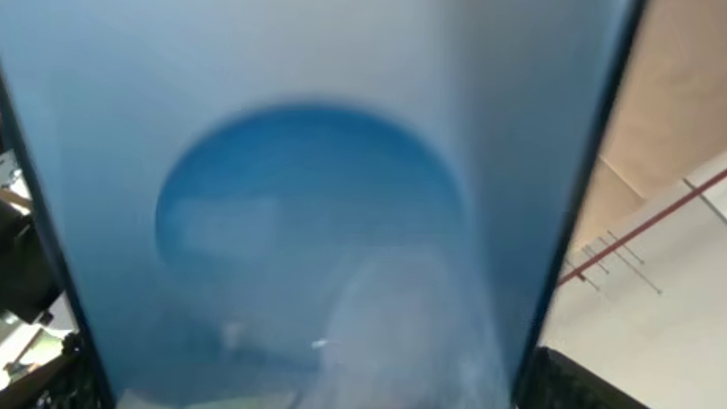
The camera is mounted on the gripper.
Could you estimate how far point (x=219, y=242) is from the camera? Tell me briefly.
I'd estimate 7.5 cm.
Could you estimate how far point (x=43, y=315) is from the camera? Tell me briefly.
I'd estimate 41.6 cm.
Could you estimate how far point (x=527, y=390) is from the camera? Tell me briefly.
I'd estimate 9.6 cm.
